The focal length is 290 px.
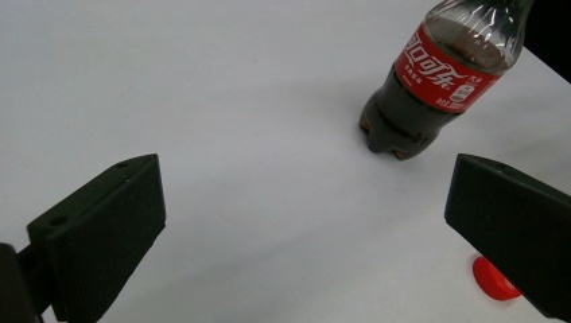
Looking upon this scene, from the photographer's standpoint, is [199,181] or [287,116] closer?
[199,181]

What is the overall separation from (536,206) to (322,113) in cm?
20.0

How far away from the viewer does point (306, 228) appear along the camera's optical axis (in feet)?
0.633

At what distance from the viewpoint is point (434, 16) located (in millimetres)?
181

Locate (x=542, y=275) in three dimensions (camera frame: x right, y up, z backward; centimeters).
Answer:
(5.9, -2.6, -6.7)

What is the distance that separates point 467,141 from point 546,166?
0.310 feet

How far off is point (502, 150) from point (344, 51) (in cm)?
19.7

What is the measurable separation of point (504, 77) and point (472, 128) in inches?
6.16

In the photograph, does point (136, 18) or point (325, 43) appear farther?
point (325, 43)

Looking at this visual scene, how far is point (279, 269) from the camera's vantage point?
0.567 ft

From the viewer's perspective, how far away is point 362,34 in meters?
0.360

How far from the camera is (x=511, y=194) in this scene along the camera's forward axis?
74 millimetres

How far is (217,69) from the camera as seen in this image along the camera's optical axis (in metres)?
0.255

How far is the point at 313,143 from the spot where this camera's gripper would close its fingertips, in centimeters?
12.6

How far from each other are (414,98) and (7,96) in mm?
267

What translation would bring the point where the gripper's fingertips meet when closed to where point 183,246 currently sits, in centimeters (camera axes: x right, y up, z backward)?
(-6.8, -4.6, -5.4)

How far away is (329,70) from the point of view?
29.9cm

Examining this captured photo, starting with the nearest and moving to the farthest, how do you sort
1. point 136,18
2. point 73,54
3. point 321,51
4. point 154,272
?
point 154,272 < point 73,54 < point 136,18 < point 321,51

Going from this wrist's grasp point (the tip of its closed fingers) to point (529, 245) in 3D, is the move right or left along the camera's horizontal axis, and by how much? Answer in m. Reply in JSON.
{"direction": "right", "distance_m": 0.049}

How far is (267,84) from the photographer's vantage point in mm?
262

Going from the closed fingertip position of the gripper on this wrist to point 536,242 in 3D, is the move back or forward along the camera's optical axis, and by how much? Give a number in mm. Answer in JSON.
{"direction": "back", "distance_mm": 44}

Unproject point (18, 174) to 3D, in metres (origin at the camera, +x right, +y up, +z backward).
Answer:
(-0.150, -0.007, -0.163)

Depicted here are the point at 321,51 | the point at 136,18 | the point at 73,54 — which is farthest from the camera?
the point at 321,51

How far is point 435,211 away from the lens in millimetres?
231

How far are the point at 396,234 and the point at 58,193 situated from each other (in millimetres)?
215

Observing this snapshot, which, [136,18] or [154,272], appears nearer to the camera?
[154,272]

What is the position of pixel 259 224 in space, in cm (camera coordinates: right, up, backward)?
(-1.7, -4.0, -18.6)
